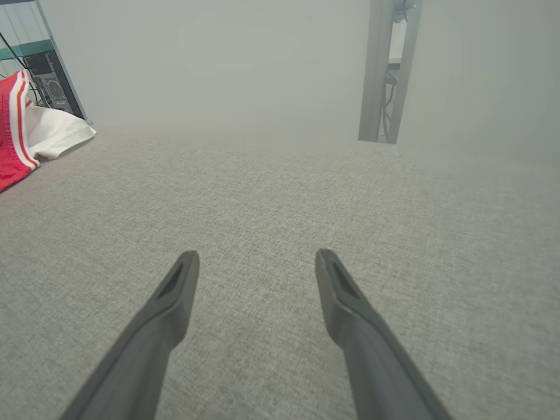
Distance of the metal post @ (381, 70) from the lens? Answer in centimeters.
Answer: 51.4 centimeters
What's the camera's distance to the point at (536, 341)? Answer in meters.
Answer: 0.111 meters
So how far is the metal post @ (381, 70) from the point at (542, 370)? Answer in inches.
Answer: 20.3 inches
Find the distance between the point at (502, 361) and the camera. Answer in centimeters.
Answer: 10.5 centimeters
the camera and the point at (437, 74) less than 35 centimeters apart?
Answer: no
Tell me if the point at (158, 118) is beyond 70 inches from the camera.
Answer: no
